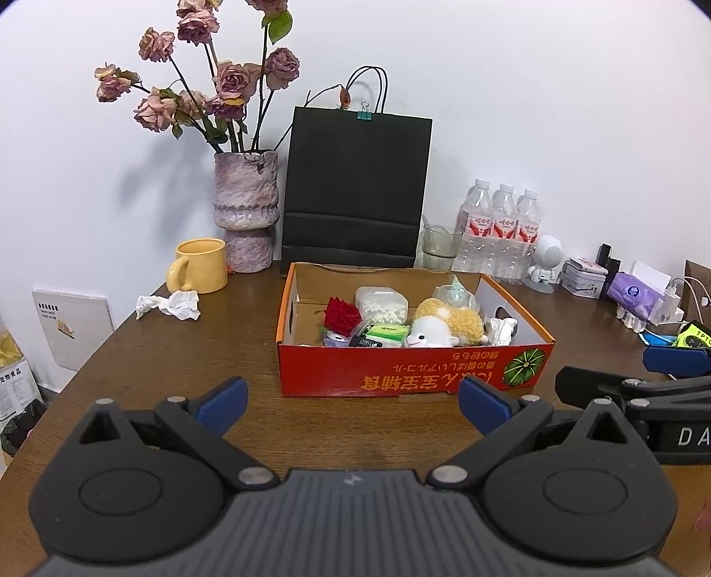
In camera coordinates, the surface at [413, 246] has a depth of 24in.
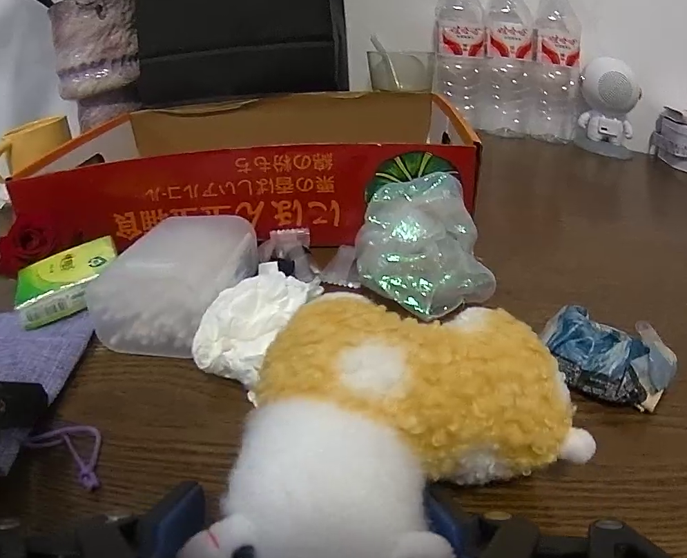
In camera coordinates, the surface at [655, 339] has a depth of 8in.
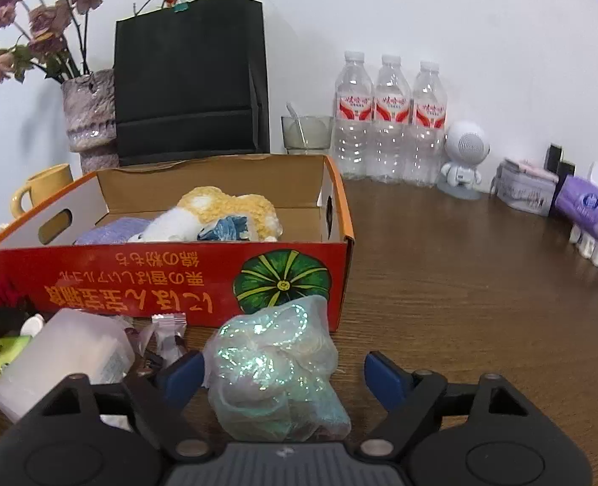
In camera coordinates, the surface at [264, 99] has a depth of 20in.
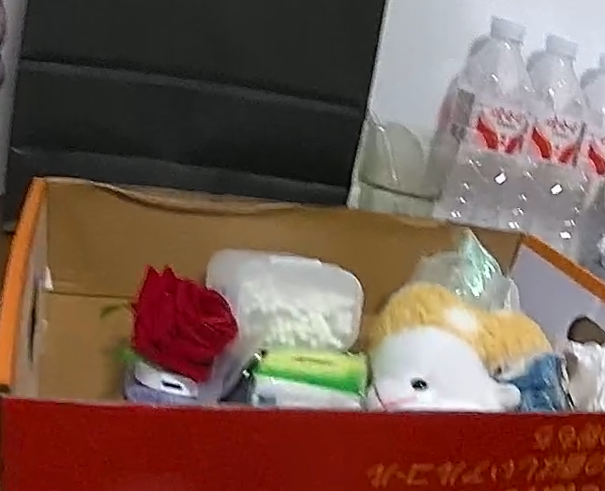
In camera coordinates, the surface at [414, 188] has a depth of 25in.
